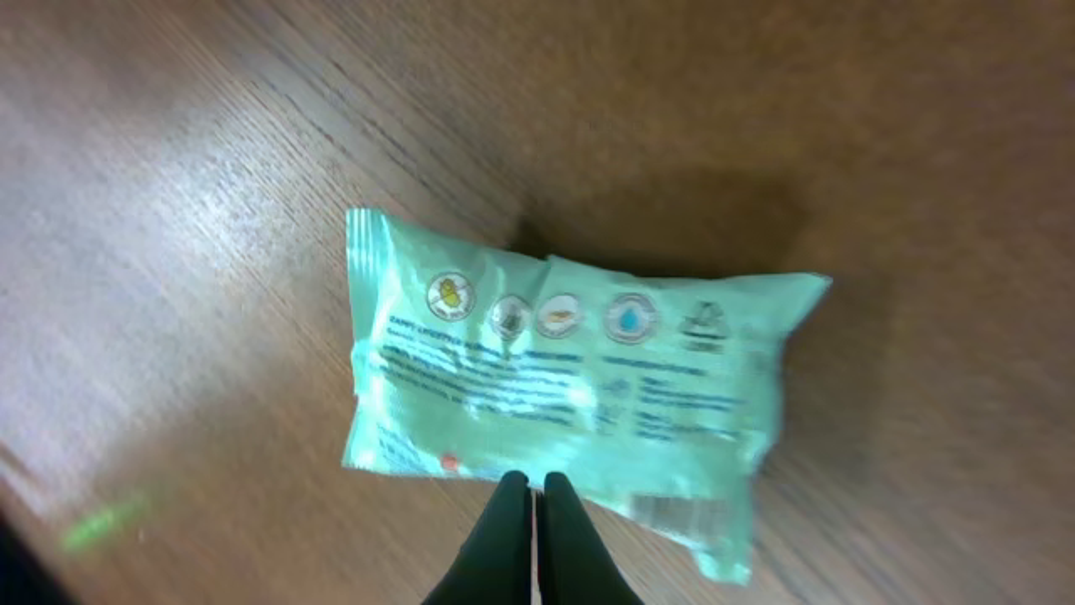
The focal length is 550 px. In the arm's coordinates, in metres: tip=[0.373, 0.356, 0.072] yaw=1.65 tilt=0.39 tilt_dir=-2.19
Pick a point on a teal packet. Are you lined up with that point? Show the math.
Teal packet: at (543, 367)
Where the gripper would land: (586, 411)
Offset right in the picture ≈ -0.010 m
Offset up in the picture ≈ 0.010 m
Picture right, in the arm's axes = (cos(yaw), sin(yaw)) = (cos(1.65), sin(1.65)) = (-0.079, 0.997)
Picture up, in the arm's axes = (-sin(yaw), cos(yaw)) = (-0.997, -0.079)
Move = offset right · picture right + offset up · picture up = -0.010 · (-0.079, 0.997) + 0.010 · (-0.997, -0.079) = (-0.009, -0.011) m
Goal = tip + move = (0.373, 0.356) + (-0.009, -0.011) = (0.364, 0.345) m
Distance to move = √((-0.009)² + (-0.011)²) = 0.014 m
Lined up (within 0.02 m)? 0.014 < 0.02, so yes
